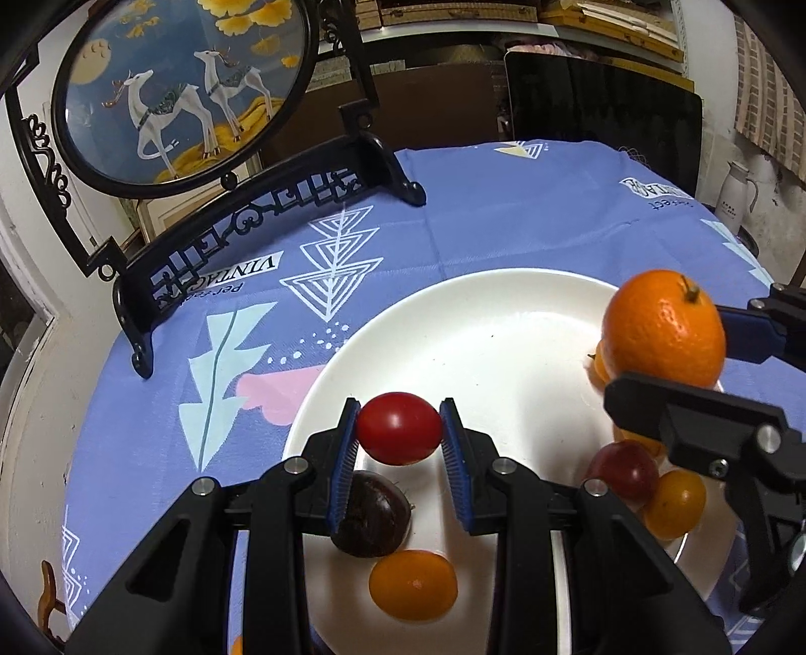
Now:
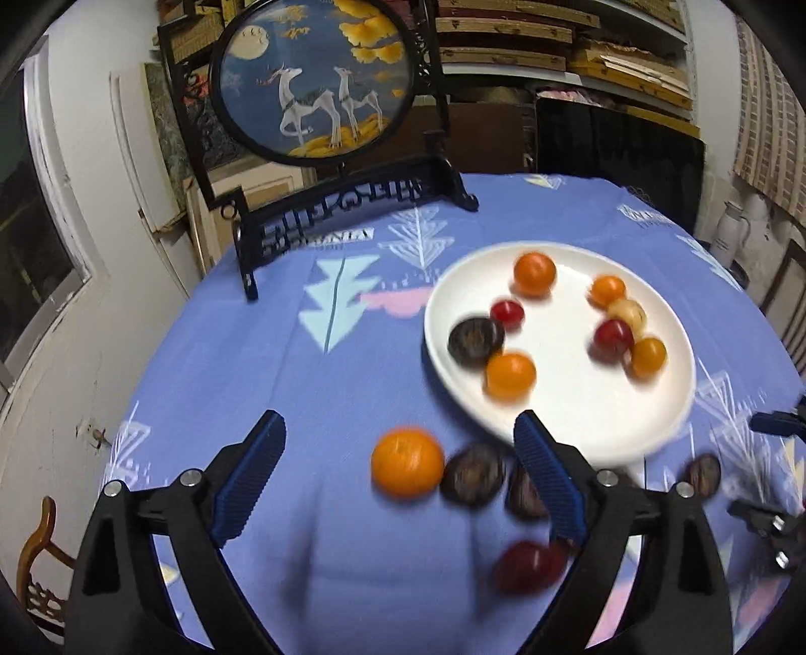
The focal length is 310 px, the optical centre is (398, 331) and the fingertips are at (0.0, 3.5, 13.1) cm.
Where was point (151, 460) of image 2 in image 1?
[84, 572]
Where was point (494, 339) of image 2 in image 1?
[391, 522]
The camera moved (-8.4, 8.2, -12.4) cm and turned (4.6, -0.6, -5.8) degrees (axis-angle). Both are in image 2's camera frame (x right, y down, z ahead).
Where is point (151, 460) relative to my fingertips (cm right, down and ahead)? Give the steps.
Match in image 1: (84, 572)
Lens distortion: too large to triangulate
Estimated depth ≈ 20.2 cm
Right of the camera ≈ -23.2 cm
Down from the camera ≈ 12.1 cm
From the fingertips = (right, down, depth) − fingertips = (-23.2, 12.1, 20.2) − (0.0, 3.5, 13.1) = (-23.2, 8.6, 7.1) cm
If I closed now, would that point be between the fingertips? no
